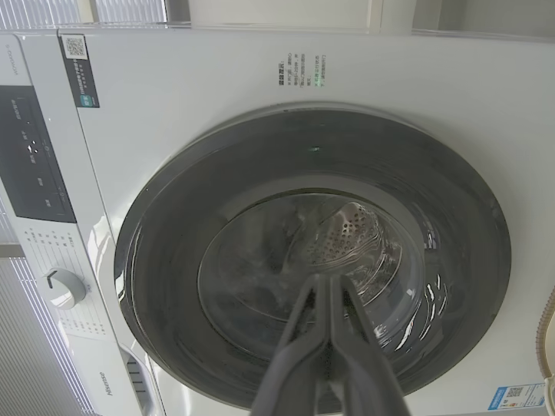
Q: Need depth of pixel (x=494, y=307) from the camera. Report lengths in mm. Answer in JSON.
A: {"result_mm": 453}
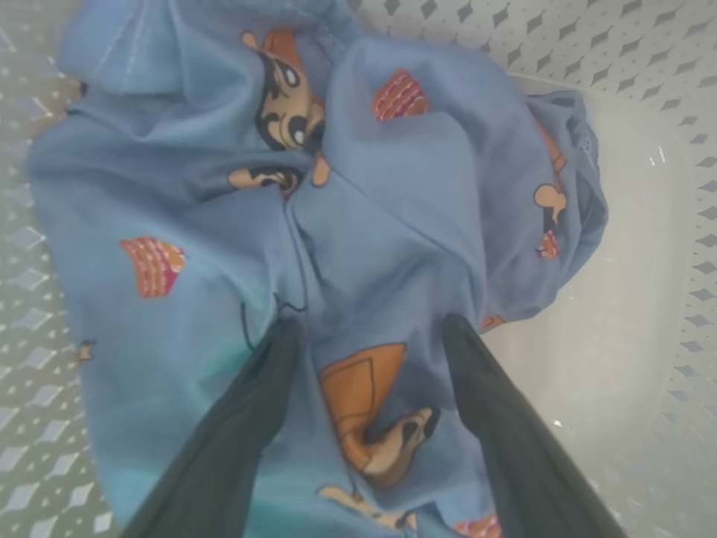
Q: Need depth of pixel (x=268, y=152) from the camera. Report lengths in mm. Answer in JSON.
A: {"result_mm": 124}
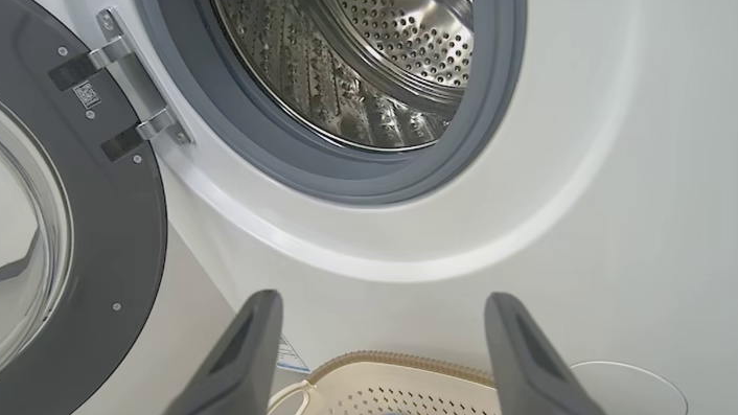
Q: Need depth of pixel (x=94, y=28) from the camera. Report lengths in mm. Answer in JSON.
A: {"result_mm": 505}
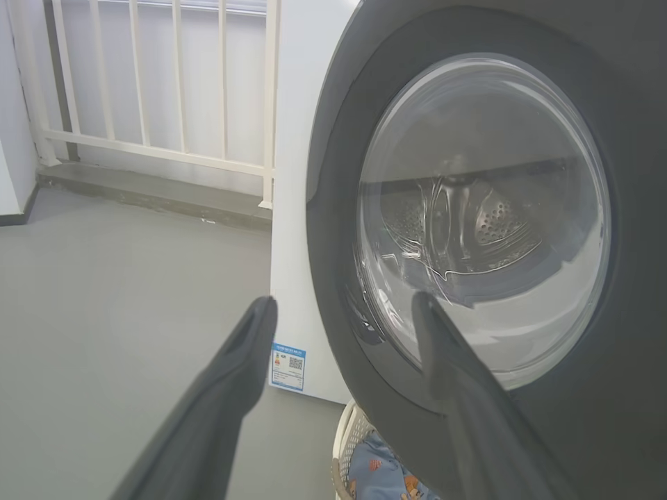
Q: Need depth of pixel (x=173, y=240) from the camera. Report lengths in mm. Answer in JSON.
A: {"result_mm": 1342}
